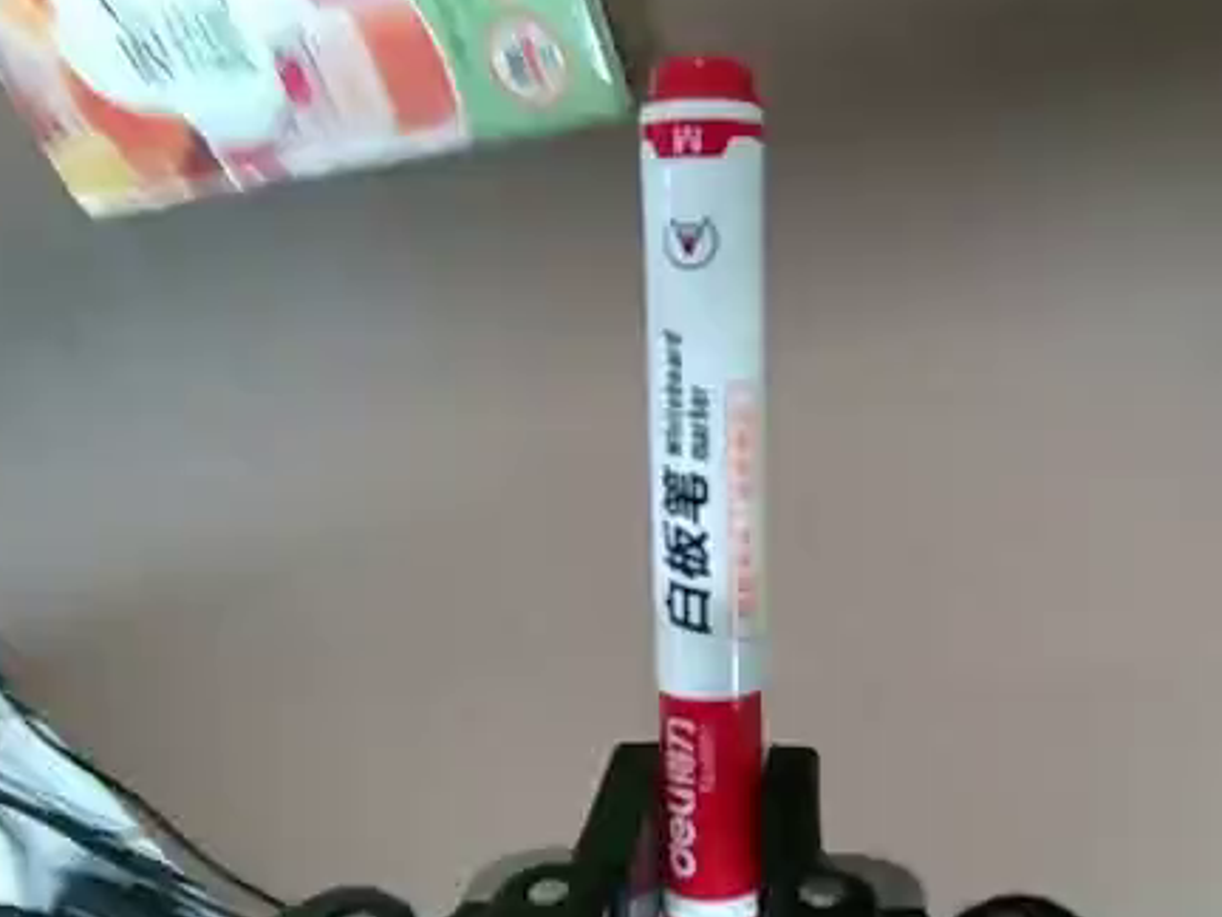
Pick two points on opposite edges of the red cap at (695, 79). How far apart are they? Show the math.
Physical span ≈ 1.1 cm
Endpoints: (655, 78), (754, 81)
Span in pixels = √((754 - 655)² + (81 - 78)²) = 99 px
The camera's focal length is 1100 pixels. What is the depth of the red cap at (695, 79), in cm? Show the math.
Depth = focal length · physical span / span in pixels = 1100 · 1.1 / 99 = 12.2 cm
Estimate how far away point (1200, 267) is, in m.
0.395
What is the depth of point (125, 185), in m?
0.440
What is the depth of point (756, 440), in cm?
13.2
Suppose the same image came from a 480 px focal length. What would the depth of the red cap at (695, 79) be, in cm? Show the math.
Depth = focal length · physical span / span in pixels = 480 · 1.1 / 99 = 5.3 cm
